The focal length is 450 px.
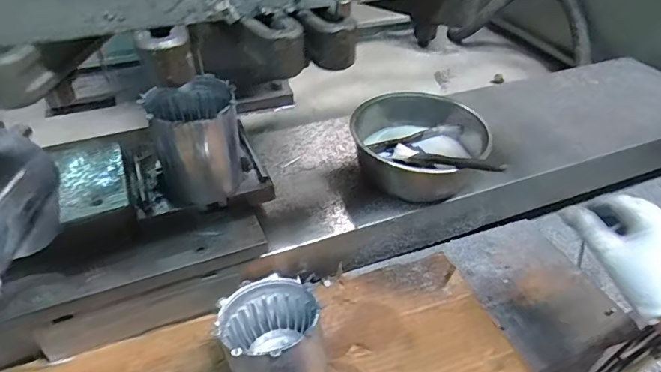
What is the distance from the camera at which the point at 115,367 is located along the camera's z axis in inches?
19.00

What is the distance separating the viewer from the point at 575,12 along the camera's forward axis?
3.538 feet

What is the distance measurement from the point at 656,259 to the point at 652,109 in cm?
55.1

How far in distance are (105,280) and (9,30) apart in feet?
0.948

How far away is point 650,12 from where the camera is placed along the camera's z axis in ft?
3.167

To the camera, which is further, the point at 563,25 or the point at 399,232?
the point at 563,25

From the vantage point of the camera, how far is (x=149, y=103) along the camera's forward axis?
1.617ft

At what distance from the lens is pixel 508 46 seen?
1261 millimetres

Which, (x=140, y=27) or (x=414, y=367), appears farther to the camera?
(x=414, y=367)

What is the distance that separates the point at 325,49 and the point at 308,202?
351mm

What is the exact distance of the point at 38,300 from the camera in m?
0.428

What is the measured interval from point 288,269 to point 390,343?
0.518 ft

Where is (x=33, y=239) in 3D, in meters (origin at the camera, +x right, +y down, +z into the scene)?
(-0.255, 0.046, 0.387)

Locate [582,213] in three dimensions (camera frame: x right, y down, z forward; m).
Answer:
(0.243, 0.026, 0.435)

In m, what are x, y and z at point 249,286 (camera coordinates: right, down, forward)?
(-0.079, 0.098, 0.442)

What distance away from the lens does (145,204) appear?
50.3 centimetres

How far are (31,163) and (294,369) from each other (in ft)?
0.924

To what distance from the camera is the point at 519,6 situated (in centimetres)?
117.6

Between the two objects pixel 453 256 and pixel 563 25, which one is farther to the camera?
pixel 563 25

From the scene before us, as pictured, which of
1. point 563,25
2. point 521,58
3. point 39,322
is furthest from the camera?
point 521,58

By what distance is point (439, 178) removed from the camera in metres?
0.568

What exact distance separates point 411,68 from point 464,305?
83.1 centimetres

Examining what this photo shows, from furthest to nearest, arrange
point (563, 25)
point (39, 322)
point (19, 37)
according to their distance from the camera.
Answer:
point (563, 25) > point (39, 322) > point (19, 37)
